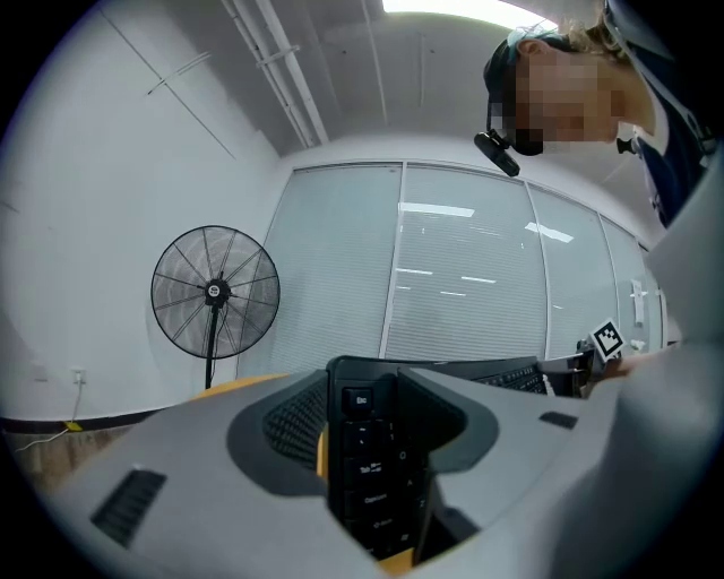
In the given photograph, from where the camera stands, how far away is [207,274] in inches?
29.31

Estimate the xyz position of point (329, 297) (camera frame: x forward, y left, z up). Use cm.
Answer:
(107.4, 21.6, -5.0)

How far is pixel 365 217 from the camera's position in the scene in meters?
1.149

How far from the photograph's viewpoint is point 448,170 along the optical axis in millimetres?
1122

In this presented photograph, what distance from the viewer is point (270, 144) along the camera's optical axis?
4.162 feet

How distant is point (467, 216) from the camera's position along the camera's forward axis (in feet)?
3.359

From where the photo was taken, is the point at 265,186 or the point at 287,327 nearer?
the point at 287,327

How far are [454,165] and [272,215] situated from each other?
5.108 ft

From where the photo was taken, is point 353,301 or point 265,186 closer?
point 353,301

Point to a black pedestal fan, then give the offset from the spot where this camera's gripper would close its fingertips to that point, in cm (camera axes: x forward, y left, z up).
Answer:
(214, 293), offset (66.5, 84.1, 3.5)

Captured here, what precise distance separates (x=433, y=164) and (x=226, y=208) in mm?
1628

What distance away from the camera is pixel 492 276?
0.922 m

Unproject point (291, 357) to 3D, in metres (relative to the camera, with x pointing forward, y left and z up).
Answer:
(1.033, 0.476, -0.448)

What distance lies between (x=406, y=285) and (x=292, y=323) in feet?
2.561

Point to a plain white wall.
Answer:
(113, 170)

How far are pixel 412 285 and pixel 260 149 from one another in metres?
1.787

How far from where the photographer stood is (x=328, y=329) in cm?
103.4

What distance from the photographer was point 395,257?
1.052 m

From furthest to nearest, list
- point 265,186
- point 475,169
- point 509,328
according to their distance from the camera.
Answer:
point 265,186 > point 475,169 > point 509,328
